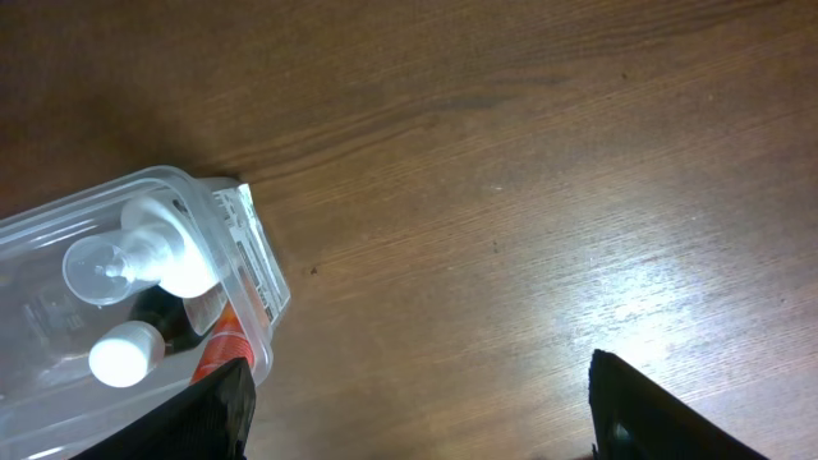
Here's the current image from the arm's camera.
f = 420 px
Query: the container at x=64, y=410 less than 83 centimeters from the end effector fingertips
[A] Yes
[B] No
Result: A
Query: How far is the white bottle at x=129, y=260 displaced sideways from the gripper fingers?
[A] 12.2 centimeters to the left
[B] 12.2 centimeters to the right
Result: A
Query: How far must the end effector move forward until its tips are level with the white bottle at x=129, y=260?
[A] 4.4 centimeters
[B] 8.6 centimeters
[C] 2.2 centimeters
Result: B
